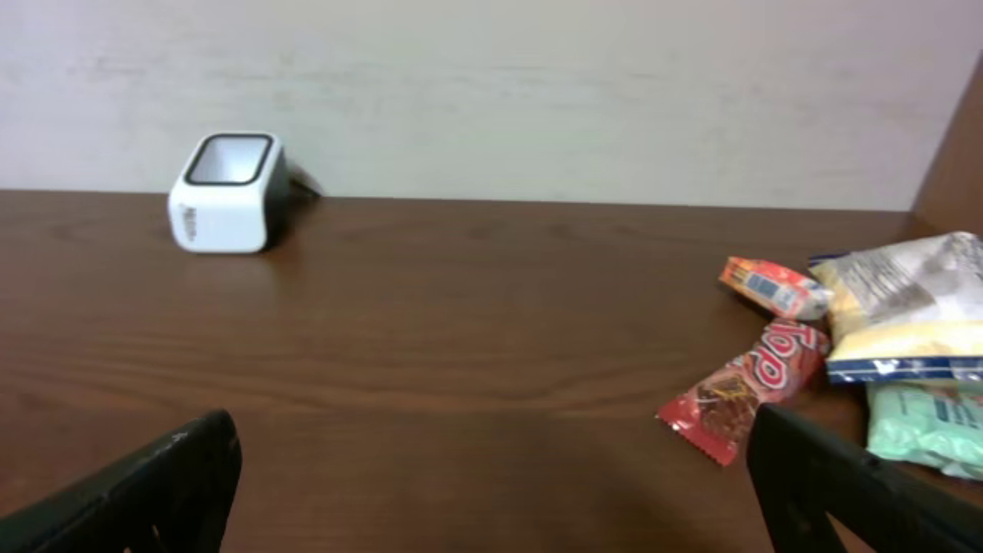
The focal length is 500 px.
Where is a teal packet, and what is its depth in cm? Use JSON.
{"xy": [926, 417], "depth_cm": 28.3}
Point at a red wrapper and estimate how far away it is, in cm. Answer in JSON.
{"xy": [711, 413], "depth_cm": 28.8}
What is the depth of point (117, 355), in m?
0.350
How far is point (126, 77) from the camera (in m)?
0.528
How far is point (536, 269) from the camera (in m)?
0.455
